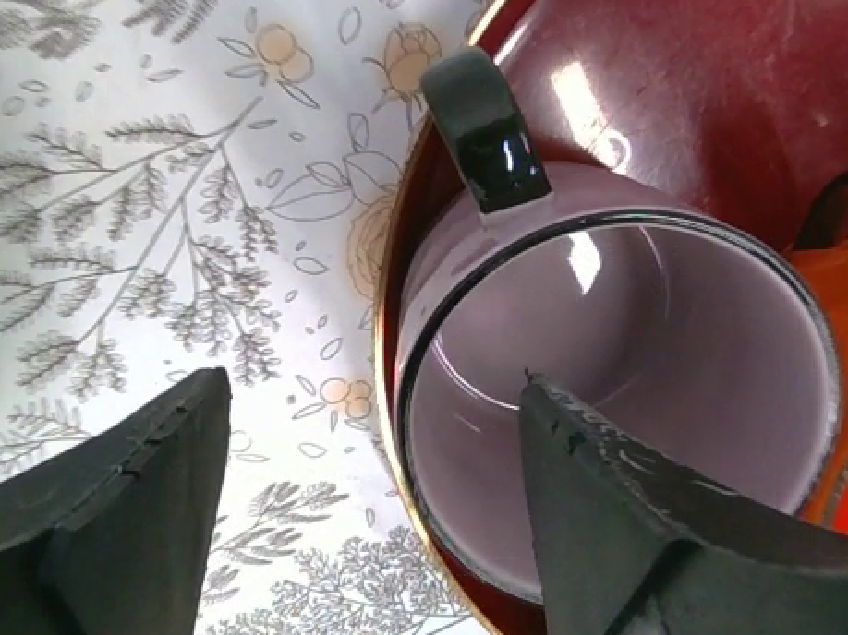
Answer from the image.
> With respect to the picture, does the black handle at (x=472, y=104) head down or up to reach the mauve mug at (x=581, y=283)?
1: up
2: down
2
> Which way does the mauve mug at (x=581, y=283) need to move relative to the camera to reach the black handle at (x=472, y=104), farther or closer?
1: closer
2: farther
1
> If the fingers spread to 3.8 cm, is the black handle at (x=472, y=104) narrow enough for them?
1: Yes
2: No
1
